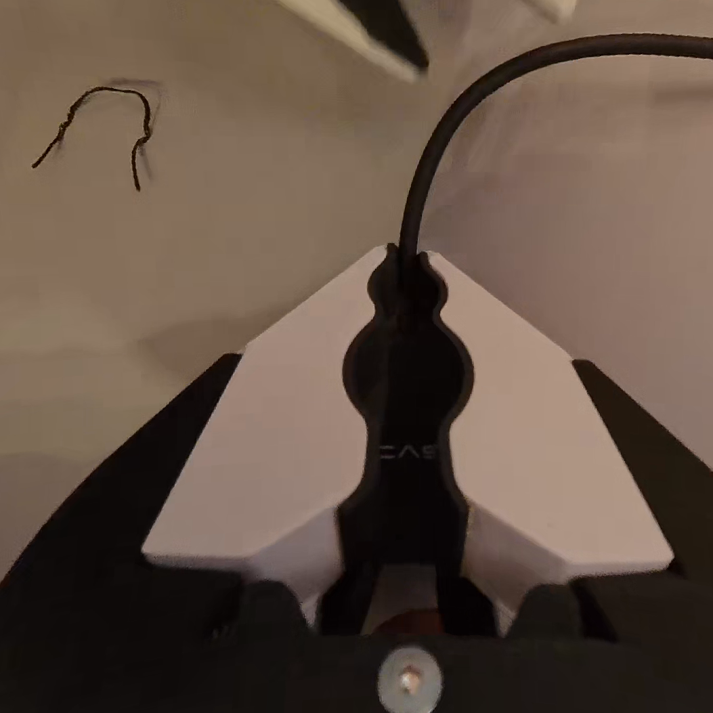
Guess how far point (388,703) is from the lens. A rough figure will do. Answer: 5 centimeters.
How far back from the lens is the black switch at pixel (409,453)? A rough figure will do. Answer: 14 centimeters.
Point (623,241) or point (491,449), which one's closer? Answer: Point (491,449).
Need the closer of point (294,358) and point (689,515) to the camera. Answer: Point (689,515).
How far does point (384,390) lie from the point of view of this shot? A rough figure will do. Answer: 15 centimeters.
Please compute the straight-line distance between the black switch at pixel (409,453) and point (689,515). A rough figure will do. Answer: 8 centimeters.
